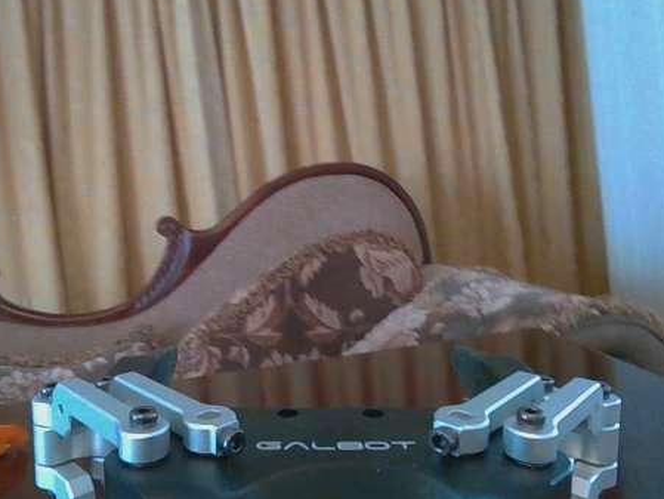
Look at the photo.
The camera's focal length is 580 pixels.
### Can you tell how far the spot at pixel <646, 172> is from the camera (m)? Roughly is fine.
1.91 meters.

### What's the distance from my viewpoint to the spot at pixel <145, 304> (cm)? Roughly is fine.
174 centimeters.

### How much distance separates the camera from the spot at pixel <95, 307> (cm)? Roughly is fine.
224 centimeters.

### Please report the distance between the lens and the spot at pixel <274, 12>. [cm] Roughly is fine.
230 centimeters.

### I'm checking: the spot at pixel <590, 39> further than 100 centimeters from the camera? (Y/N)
Y.

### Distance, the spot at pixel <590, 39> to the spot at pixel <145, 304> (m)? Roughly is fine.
1.77 meters.

